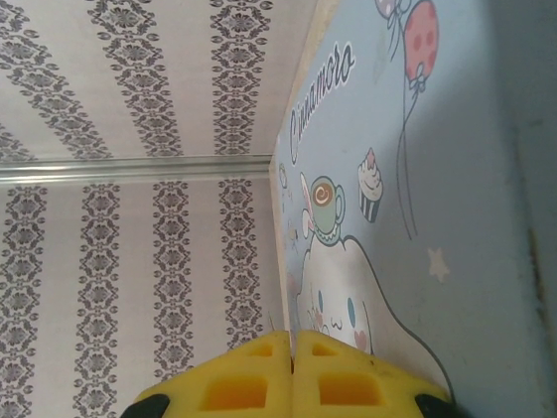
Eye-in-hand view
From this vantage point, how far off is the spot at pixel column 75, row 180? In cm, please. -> ~79.1 centimetres.
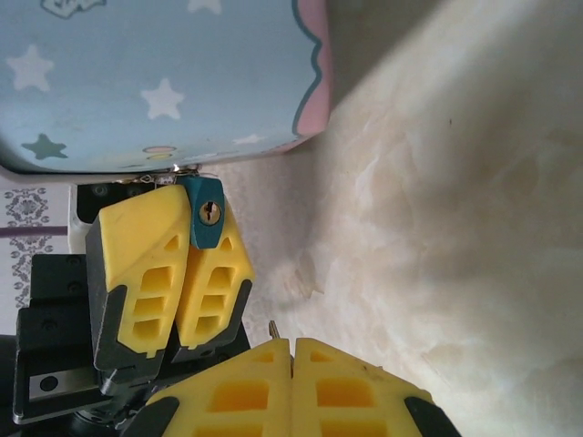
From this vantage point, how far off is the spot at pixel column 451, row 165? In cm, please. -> ~9.2 centimetres.
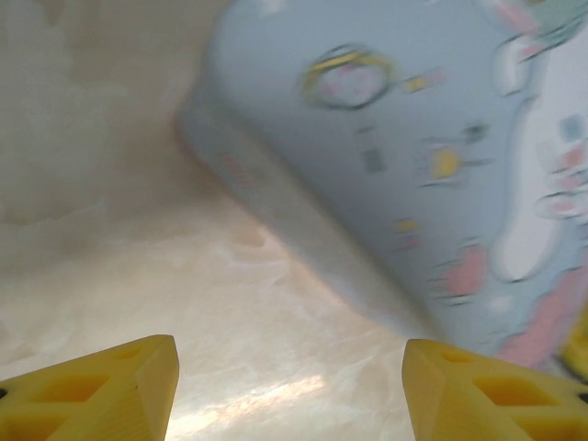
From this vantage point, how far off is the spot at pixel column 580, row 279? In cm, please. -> ~10.9 centimetres.
